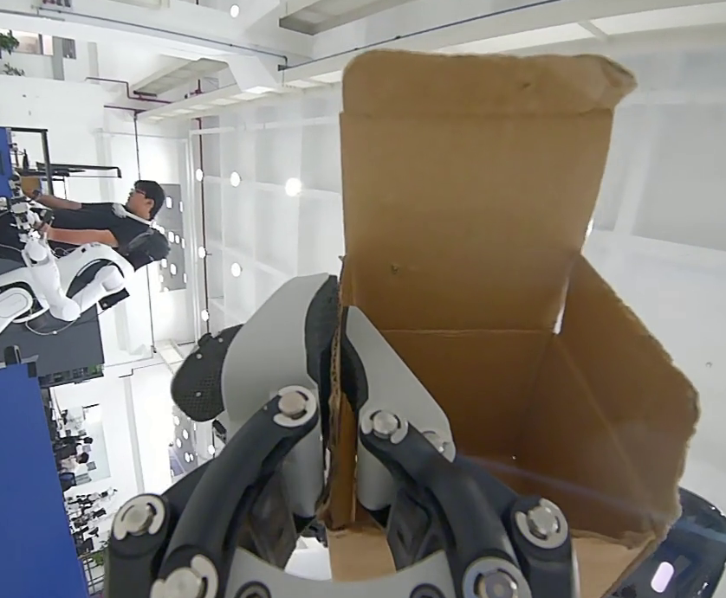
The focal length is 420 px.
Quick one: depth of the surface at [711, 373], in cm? 412 centimeters
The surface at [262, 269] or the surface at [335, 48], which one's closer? The surface at [335, 48]
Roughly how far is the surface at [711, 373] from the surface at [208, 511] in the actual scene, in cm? 539 centimeters
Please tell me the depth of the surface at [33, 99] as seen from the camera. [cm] 596 centimeters
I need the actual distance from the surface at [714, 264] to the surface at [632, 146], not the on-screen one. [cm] 148 centimeters
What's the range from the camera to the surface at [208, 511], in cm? 7 centimeters
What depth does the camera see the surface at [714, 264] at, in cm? 409 centimeters
